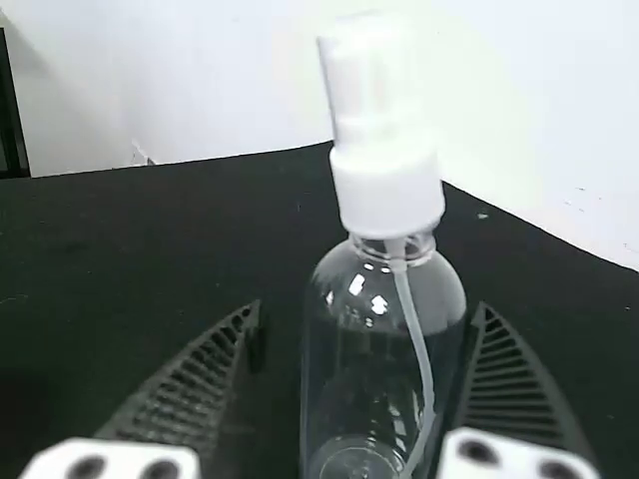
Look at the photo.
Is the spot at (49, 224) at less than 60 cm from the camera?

Yes.

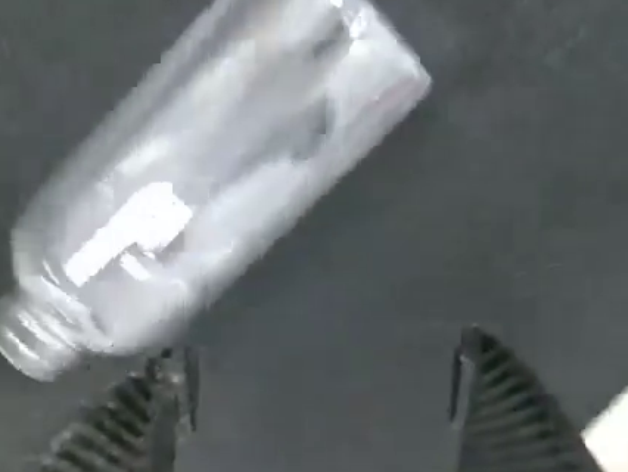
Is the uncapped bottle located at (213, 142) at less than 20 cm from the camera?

Yes.

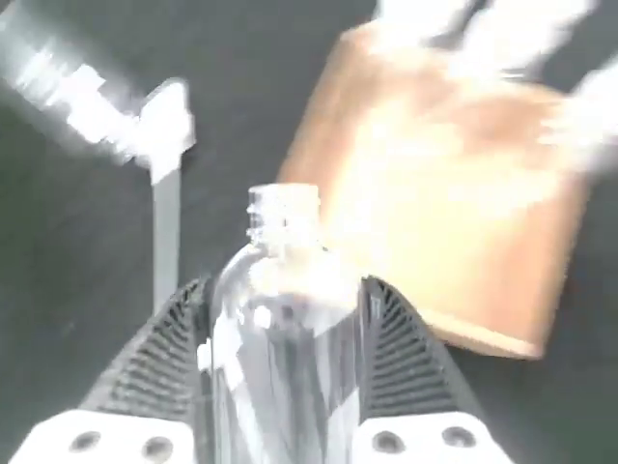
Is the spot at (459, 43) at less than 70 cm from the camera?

Yes.

